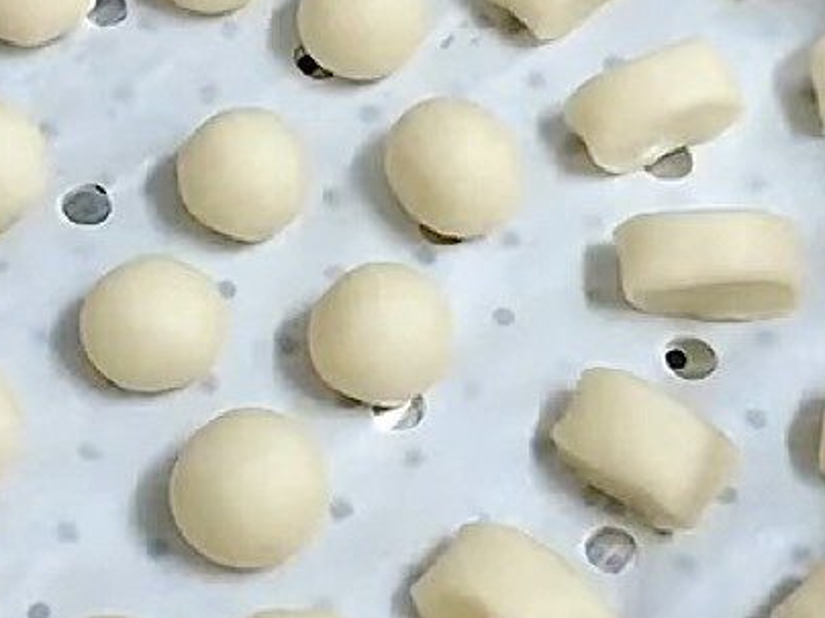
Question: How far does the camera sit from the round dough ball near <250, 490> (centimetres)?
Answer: ~57.3 centimetres.

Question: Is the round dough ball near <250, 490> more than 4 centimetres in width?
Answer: Nope.

